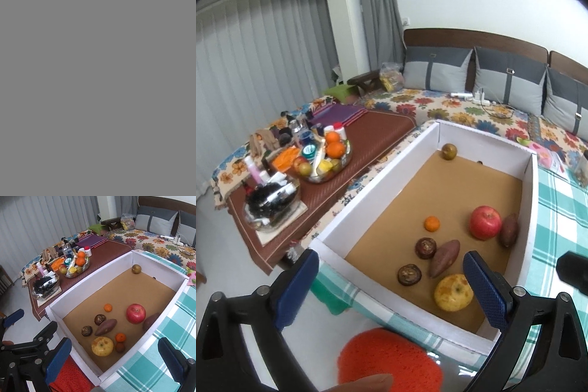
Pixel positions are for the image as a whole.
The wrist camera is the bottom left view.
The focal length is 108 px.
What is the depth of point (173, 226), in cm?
91.2
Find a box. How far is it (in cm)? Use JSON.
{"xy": [93, 285], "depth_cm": 44.9}
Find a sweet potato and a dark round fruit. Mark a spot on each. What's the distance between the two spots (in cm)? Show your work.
Sweet potato: pixel (105, 327), depth ≈ 35.2 cm
Dark round fruit: pixel (120, 347), depth ≈ 32.3 cm
Difference across the image ≈ 7.8 cm
Depth difference = 35.2 − 32.3 = 2.9 cm
Total distance = √(difference across the image² + depth difference²) = √(7.8² + 2.9²) = 8.3 cm
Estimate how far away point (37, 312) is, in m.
0.587
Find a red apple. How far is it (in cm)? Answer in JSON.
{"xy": [136, 313], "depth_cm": 34.1}
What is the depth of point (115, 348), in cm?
32.7
